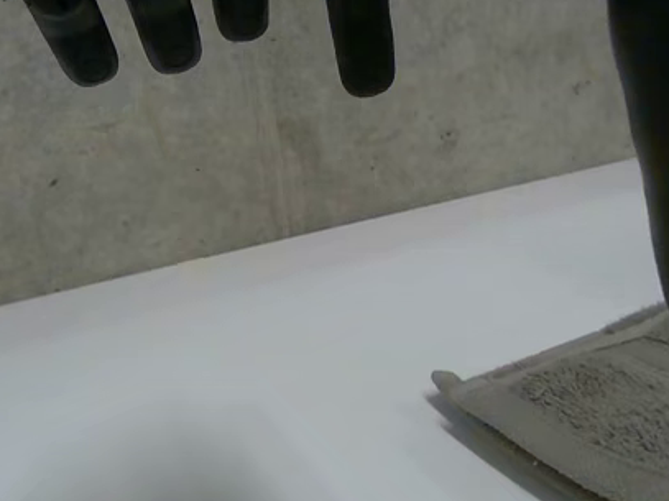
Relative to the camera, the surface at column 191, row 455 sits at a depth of 268 millimeters.
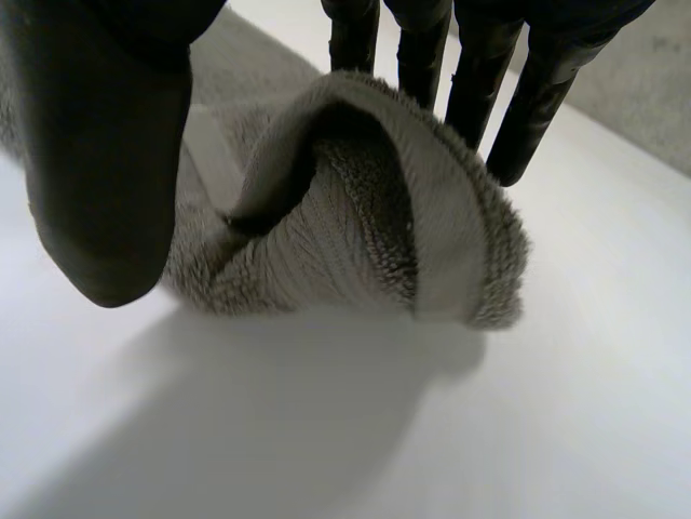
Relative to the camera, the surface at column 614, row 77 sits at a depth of 541 millimeters.
